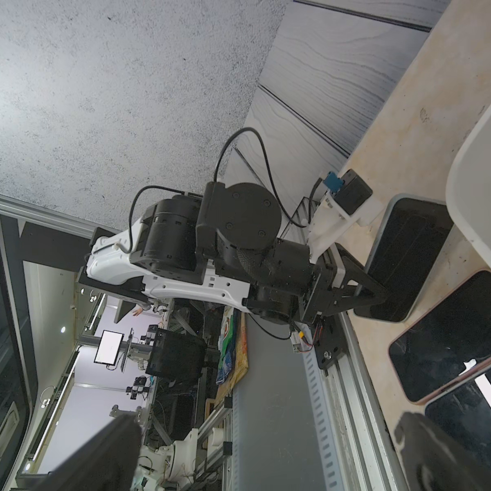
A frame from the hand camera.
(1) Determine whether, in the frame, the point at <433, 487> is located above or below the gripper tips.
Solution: In the frame, the point at <433, 487> is below the gripper tips.
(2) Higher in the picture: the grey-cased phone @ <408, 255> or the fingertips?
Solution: The grey-cased phone @ <408, 255> is higher in the picture.
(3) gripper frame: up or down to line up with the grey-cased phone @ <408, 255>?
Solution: The gripper should go down.
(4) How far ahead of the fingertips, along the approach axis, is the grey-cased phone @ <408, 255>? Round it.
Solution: 21 centimetres or so.
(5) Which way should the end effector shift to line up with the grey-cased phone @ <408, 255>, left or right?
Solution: My answer: right.
